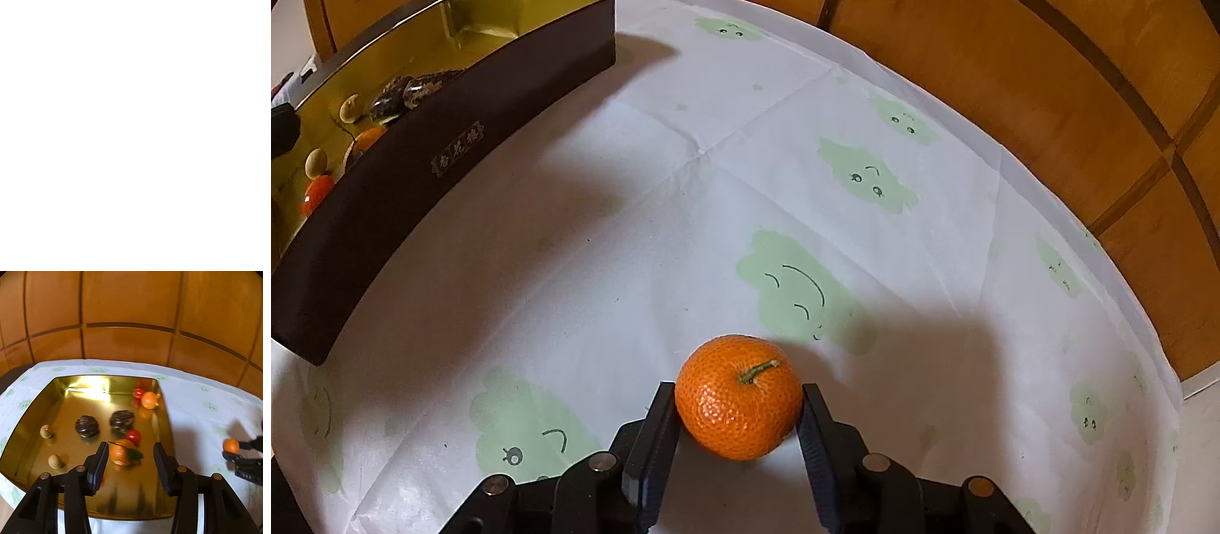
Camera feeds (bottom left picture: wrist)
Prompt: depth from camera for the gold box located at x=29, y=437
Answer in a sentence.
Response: The distance from the camera to the gold box located at x=29, y=437 is 19.4cm.

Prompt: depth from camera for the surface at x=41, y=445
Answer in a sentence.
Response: The distance from the camera to the surface at x=41, y=445 is 19.1cm.

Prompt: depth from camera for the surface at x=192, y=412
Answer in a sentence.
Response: The distance from the camera to the surface at x=192, y=412 is 29.8cm.

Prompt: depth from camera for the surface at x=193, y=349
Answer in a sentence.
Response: The distance from the camera to the surface at x=193, y=349 is 42.5cm.

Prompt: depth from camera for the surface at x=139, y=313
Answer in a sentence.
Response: The distance from the camera to the surface at x=139, y=313 is 37.3cm.

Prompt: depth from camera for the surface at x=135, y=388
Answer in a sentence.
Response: The distance from the camera to the surface at x=135, y=388 is 31.1cm.

